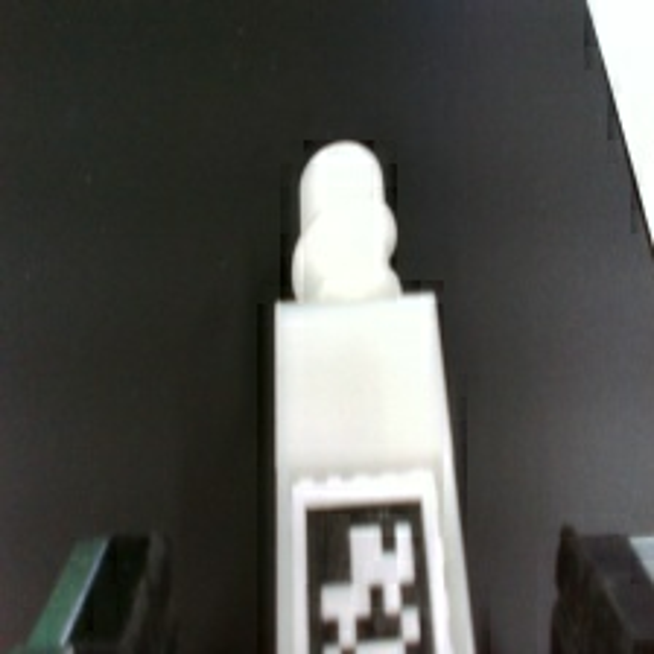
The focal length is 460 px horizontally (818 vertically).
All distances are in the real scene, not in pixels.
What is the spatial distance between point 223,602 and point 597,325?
0.103m

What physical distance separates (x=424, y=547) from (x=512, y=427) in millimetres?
49

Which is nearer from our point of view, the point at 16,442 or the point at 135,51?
the point at 16,442

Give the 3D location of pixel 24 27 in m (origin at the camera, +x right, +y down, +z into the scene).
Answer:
(-0.097, -0.052, 0.145)

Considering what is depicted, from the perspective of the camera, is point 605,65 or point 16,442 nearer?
point 16,442

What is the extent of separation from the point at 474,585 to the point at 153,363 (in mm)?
83

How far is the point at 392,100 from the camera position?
142 mm

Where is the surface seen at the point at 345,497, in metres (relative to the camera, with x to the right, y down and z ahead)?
(0.002, 0.017, 0.079)

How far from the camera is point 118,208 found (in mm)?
129

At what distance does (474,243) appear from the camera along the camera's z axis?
130 millimetres

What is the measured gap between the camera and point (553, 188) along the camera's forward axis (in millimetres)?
136

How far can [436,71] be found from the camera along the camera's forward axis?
0.146 m

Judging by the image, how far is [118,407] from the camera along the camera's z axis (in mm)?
113

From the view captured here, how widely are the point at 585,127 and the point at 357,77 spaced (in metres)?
0.070

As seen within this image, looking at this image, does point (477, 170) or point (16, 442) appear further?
point (477, 170)

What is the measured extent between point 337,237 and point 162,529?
0.179 feet

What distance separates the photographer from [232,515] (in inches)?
4.22

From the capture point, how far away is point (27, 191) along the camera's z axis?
12.9 cm

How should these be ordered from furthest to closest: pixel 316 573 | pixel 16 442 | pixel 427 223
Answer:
pixel 427 223 > pixel 16 442 > pixel 316 573

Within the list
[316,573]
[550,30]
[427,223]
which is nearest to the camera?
[316,573]

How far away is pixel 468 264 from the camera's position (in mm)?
128

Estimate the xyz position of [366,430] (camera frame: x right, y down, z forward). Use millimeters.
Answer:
(6, 11, 82)
